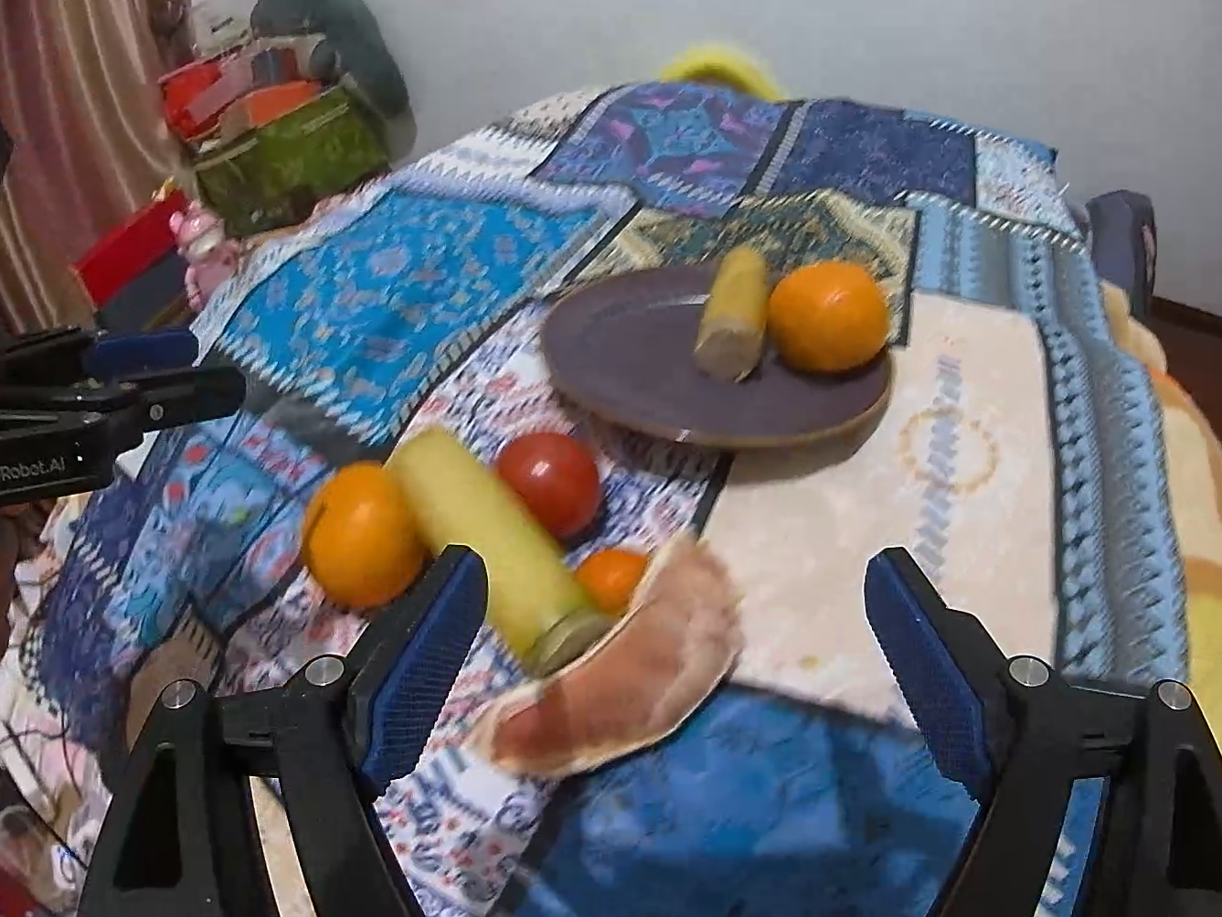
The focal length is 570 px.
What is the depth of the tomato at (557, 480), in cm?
23.8
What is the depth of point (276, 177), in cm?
107.7
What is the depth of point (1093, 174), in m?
1.060
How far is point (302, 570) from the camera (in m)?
0.223
